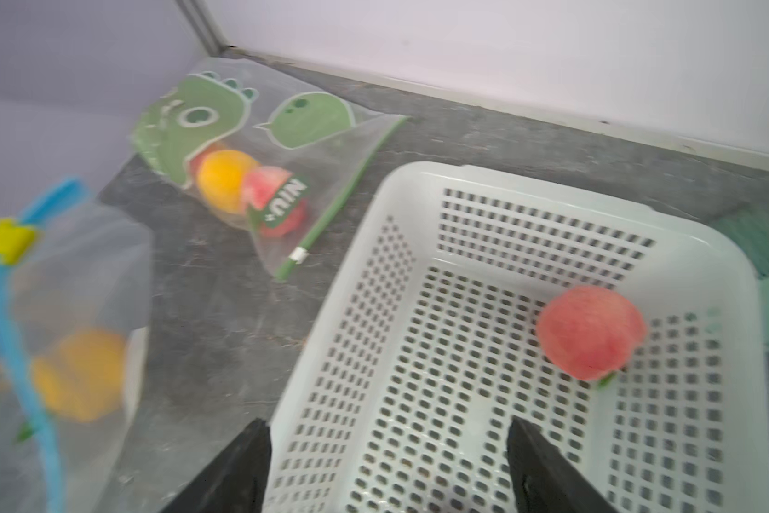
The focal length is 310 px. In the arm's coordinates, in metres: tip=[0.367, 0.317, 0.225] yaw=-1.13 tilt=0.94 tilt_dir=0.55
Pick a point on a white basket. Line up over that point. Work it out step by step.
White basket: at (422, 362)
Going straight down, the gripper lands at: (420, 434)
Error right in the image ~ 0.004 m
Error up in the image ~ 0.059 m
Image right, in the arm's axes = (cos(yaw), sin(yaw)) = (cos(-1.13), sin(-1.13)) = (0.427, -0.904)
Image up, in the arm's axes = (-sin(yaw), cos(yaw)) = (0.904, 0.427)
Move = error right * image right + error up * image up = 0.004 * (0.427, -0.904) + 0.059 * (0.904, 0.427) = (0.055, 0.022) m
Target = tip + move = (0.367, 0.317) + (0.055, 0.022) = (0.422, 0.339) m
Length of the move = sqrt(0.055**2 + 0.022**2) = 0.059 m
Lined up before the move (within 0.02 m)? 0.059 >= 0.02, so no
